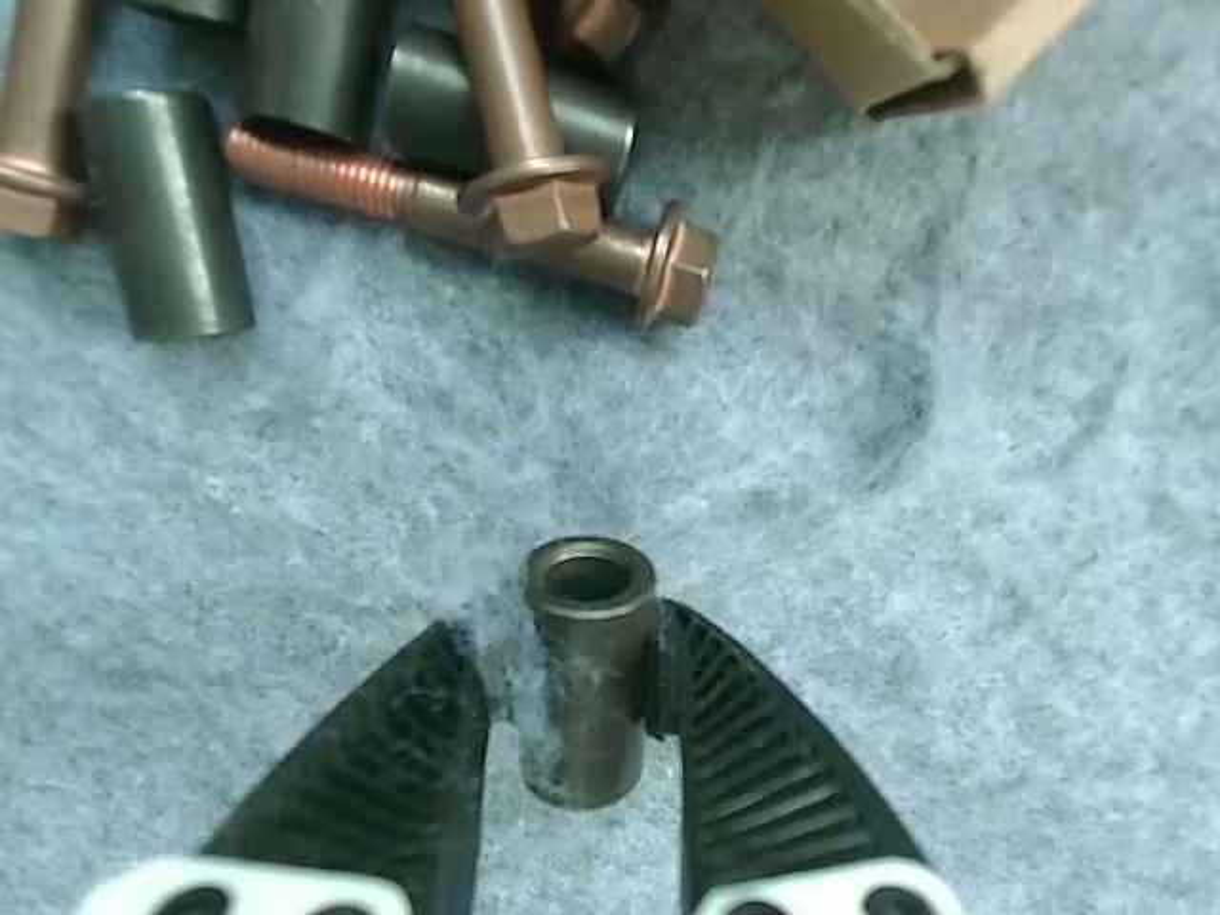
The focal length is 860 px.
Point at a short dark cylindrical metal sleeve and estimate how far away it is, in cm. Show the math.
Pixel: (159, 170)
Endpoints: (143, 92), (192, 335)
Size in the image = √((192 - 143)² + (335 - 92)²) = 248 px
Actual size ≈ 3.3 cm
Depth = focal length · actual size / size in the image = 860 · 3.3 / 248 = 11.4 cm
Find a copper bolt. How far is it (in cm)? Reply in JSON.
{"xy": [662, 267], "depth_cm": 12.3}
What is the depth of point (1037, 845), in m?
0.16
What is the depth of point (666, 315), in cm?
12.8
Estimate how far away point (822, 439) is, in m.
0.14
